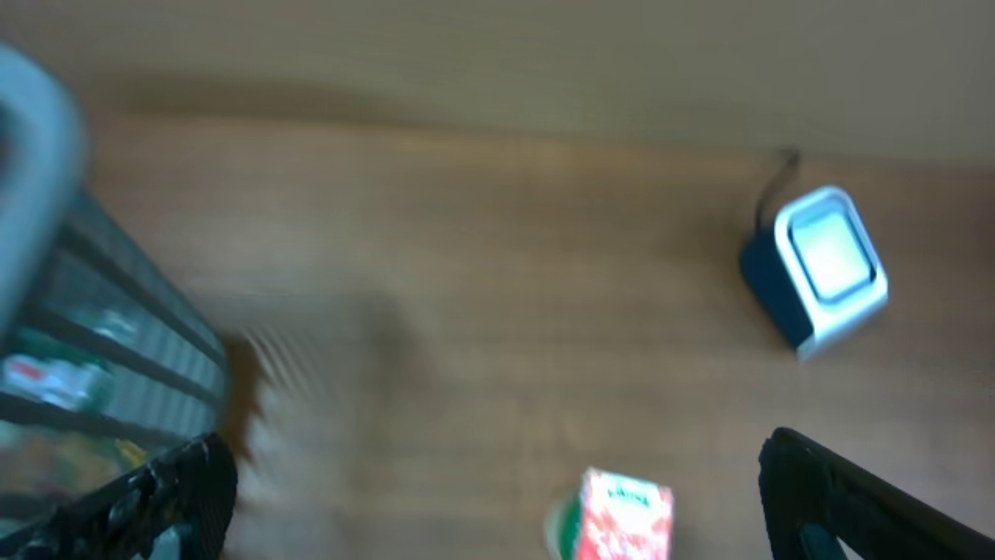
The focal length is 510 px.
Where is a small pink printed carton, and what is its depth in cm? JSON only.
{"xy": [627, 518], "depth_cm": 30.6}
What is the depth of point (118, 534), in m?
0.064
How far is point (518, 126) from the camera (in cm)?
54.9
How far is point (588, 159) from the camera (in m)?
0.553
